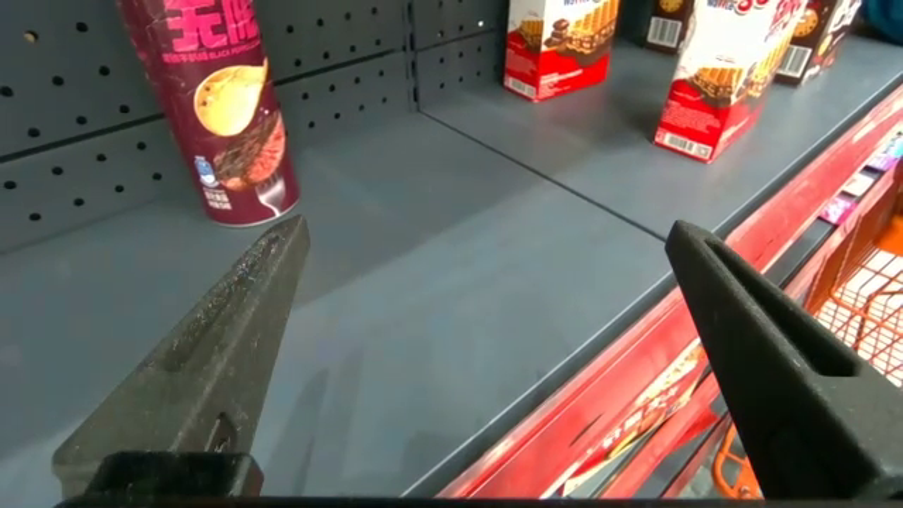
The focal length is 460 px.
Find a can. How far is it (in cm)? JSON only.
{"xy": [195, 35], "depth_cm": 23.6}
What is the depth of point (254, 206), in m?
0.30
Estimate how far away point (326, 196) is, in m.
0.32
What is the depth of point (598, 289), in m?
0.27
